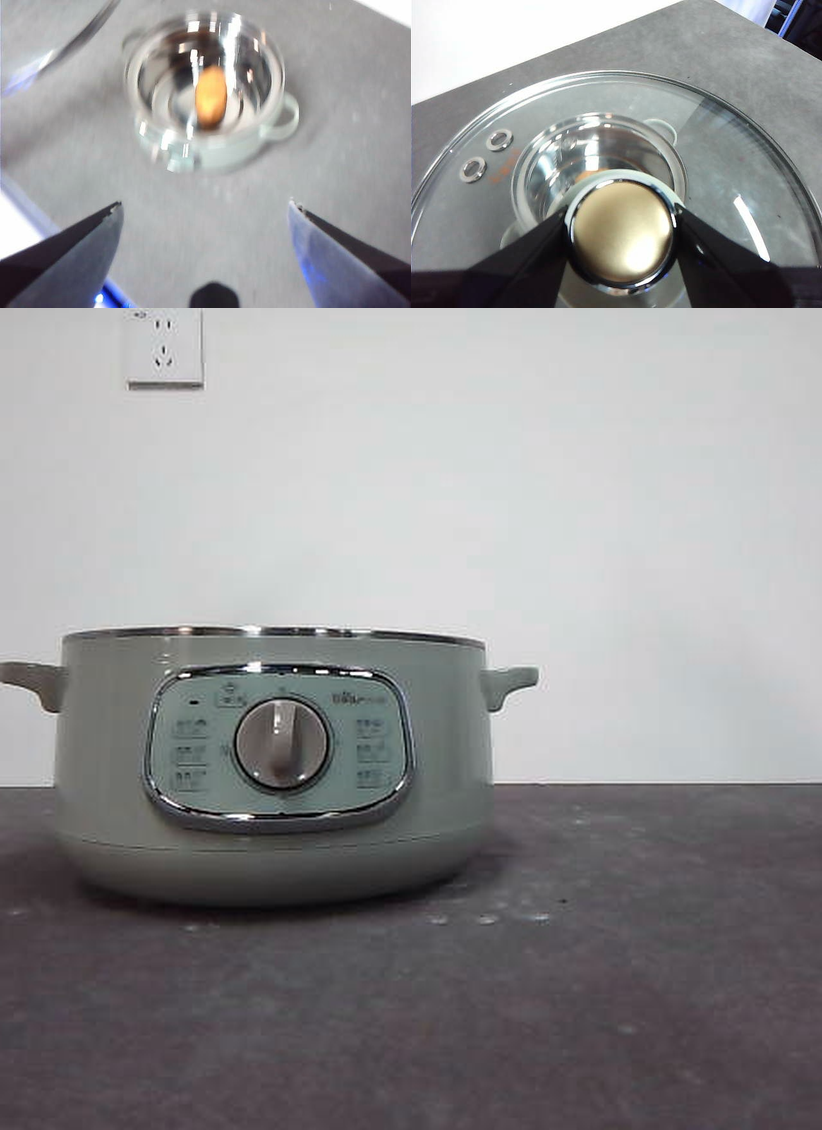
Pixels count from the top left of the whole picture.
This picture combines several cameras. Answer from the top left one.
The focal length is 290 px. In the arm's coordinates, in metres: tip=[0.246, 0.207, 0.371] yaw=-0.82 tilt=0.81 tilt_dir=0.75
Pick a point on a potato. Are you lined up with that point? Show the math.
Potato: pixel (211, 97)
Spot straight below the gripper: (205, 264)
Gap right in the picture ≈ 0.003 m
Gap up in the picture ≈ 0.236 m
Picture right, in the arm's axes = (cos(yaw), sin(yaw)) = (cos(-0.82), sin(-0.82)) = (0.682, -0.731)
Picture up, in the arm's axes = (-sin(yaw), cos(yaw)) = (0.731, 0.682)
Move = gap right × picture right + gap up × picture up = 0.003 × (0.682, -0.731) + 0.236 × (0.731, 0.682) = (0.175, 0.159) m
Target = tip + move = (0.246, 0.207) + (0.175, 0.159) = (0.421, 0.366) m
Length of the move = √(0.175² + 0.159²) = 0.236 m
Lined up (within 0.02 m)? 0.236 ≥ 0.02, so no
